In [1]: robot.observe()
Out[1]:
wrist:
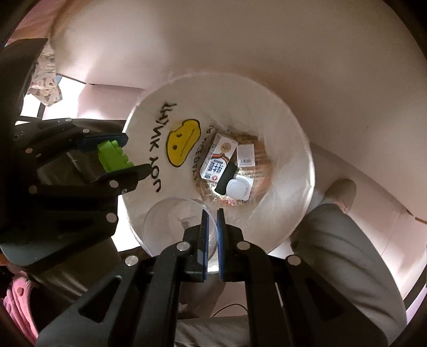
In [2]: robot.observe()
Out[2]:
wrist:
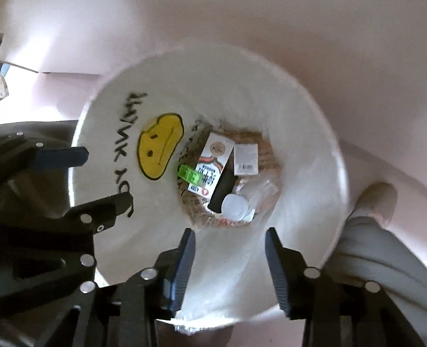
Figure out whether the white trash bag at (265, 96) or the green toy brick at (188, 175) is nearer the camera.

the white trash bag

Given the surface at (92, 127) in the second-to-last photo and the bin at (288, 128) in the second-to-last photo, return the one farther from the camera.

the surface at (92, 127) in the second-to-last photo

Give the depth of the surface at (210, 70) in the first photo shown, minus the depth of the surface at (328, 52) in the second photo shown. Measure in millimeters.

-83 millimeters

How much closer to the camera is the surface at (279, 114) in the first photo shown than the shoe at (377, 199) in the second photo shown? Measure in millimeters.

164 millimeters

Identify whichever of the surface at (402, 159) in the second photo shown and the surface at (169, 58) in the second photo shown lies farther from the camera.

the surface at (402, 159) in the second photo shown

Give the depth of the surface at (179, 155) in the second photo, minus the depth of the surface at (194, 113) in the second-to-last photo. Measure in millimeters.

90 millimeters

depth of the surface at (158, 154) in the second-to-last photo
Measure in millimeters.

289 millimeters

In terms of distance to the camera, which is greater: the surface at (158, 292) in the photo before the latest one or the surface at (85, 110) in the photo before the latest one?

the surface at (85, 110) in the photo before the latest one

